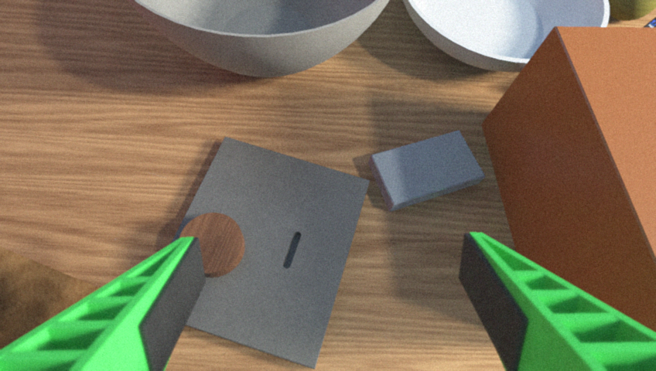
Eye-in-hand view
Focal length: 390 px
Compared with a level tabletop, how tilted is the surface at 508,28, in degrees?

0°.

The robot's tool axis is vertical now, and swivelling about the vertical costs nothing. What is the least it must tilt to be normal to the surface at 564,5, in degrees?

46°.

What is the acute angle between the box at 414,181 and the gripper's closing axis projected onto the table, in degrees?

19°.

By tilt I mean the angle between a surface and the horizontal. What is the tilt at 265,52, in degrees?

75°.

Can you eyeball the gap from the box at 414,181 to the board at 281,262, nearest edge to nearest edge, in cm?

0.6 centimeters.

